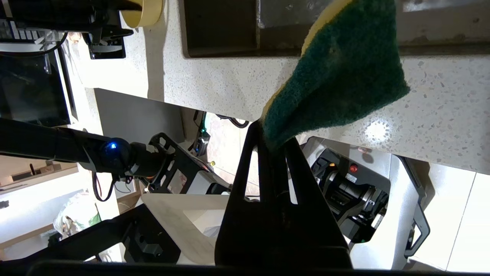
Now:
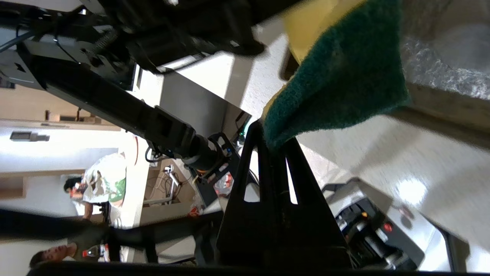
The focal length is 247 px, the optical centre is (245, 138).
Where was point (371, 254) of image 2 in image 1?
[348, 199]
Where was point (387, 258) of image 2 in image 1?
[363, 197]
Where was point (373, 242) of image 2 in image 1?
[347, 187]
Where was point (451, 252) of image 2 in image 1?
[411, 172]
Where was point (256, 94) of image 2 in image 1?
[171, 82]
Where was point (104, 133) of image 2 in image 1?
[66, 177]
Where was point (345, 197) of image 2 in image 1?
[310, 154]
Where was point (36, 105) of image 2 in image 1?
out of view
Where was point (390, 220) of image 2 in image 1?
[354, 162]
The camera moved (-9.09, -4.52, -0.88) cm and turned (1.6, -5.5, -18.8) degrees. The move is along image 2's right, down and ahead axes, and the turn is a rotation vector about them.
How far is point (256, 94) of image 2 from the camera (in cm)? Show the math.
In image 1: (171, 82)
Lens distortion: small
With the camera's turn undone = (171, 82) rotated by (-1.6, 5.5, 18.8) degrees = (216, 74)
Parallax in x = 216 - 256 = -40 px
Pixels from centre = 216 - 245 = -29 px
Depth = (focal length × move right - pixels from centre × move ahead) / parallax = (247 × (-9.09) - (-29) × (-0.88)) / (-40) = (-2245.23 - 25.52) / (-40) = -2270.75 / (-40) = 56.8 cm
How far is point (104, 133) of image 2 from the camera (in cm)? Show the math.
In image 1: (66, 177)
Lens distortion: small
With the camera's turn undone = (66, 177) rotated by (-1.6, 5.5, 18.8) degrees = (96, 129)
Parallax in x = 96 - 104 = -8 px, too small to triangulate
Estimated depth ≈ 316.1 cm
